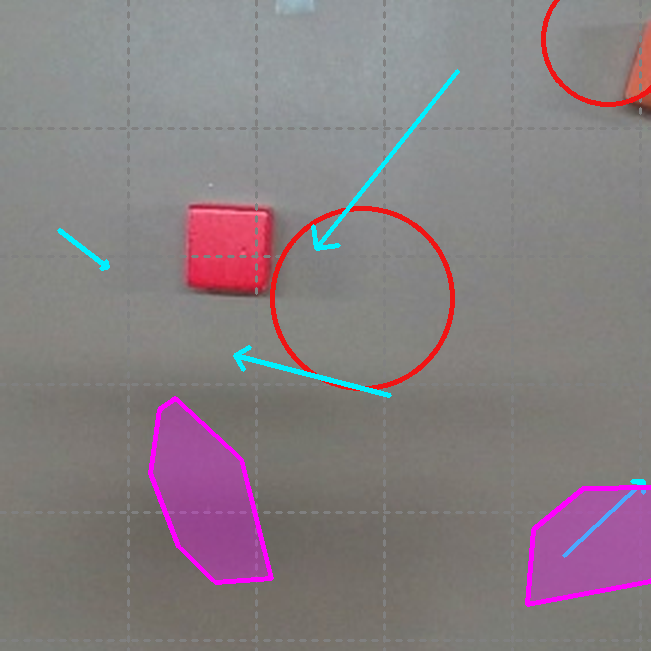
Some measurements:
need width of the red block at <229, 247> 54 mm
